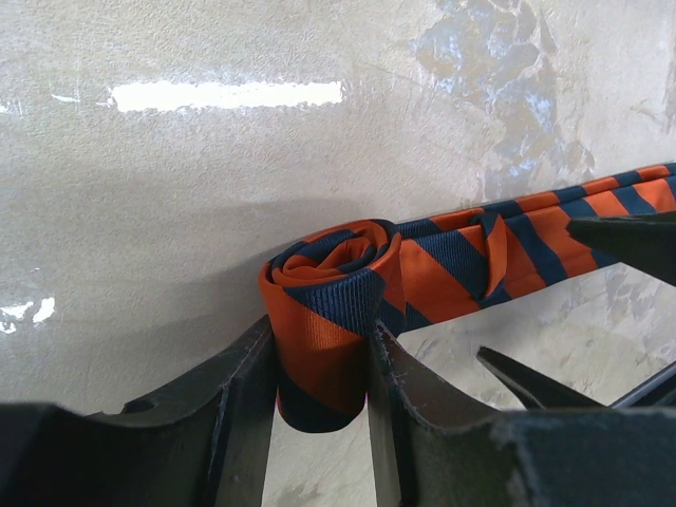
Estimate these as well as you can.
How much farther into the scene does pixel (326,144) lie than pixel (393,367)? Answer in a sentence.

The gap is 70 millimeters.

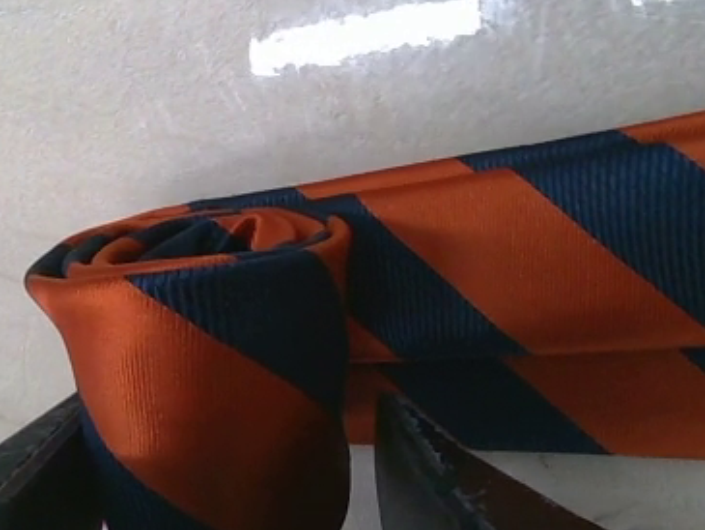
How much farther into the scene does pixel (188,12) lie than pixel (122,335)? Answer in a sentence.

The gap is 59 millimeters.

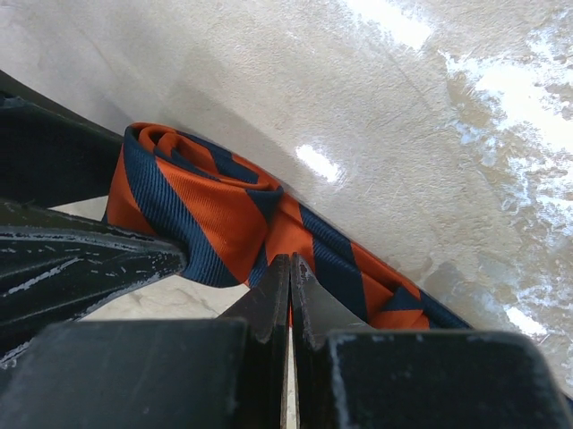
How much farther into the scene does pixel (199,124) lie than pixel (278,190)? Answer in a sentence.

The gap is 24 millimeters.

